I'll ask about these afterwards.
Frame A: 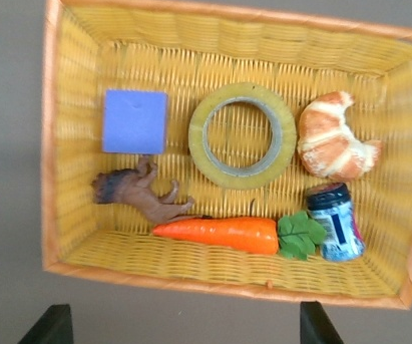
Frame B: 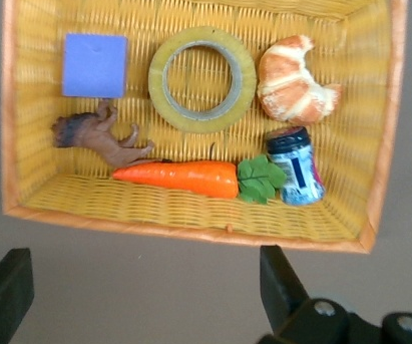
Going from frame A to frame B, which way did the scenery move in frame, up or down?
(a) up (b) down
(a) up
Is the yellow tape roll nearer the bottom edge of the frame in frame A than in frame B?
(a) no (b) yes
(b) yes
